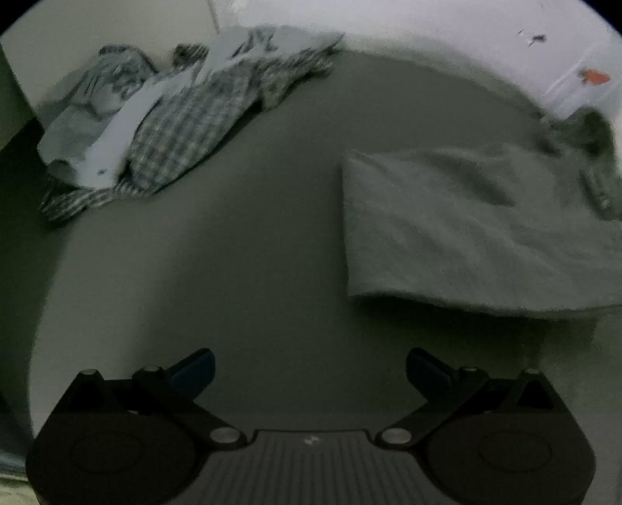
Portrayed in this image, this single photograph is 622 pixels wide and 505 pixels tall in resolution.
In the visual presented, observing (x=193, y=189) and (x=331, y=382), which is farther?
(x=193, y=189)

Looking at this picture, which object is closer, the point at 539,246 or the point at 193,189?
the point at 539,246

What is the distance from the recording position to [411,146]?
0.27 metres

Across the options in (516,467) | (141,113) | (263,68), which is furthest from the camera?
(263,68)

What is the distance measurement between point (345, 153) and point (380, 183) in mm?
59

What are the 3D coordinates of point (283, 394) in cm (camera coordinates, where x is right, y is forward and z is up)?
(-1.7, 16.5, -6.8)

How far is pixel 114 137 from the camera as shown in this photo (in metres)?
0.22

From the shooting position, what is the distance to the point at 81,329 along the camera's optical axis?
183 millimetres

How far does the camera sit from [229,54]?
0.27m

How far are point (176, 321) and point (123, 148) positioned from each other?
0.571 feet

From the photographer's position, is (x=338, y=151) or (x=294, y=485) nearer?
(x=294, y=485)

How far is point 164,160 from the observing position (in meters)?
0.23

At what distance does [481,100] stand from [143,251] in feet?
1.72

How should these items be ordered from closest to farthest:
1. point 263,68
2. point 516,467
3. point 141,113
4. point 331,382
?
point 516,467 → point 331,382 → point 141,113 → point 263,68

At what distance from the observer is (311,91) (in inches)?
13.10

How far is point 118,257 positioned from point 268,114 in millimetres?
234

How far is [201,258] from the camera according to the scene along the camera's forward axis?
0.684 feet

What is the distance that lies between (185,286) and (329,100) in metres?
0.29

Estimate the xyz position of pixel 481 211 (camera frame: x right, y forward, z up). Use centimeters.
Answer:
(14.7, 21.3, 6.1)

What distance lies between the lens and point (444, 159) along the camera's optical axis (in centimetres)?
24.0

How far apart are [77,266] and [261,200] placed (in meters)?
0.19

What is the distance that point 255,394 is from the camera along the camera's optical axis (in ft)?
0.54

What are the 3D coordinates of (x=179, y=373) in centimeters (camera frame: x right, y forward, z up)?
(-5.2, 10.1, -3.6)
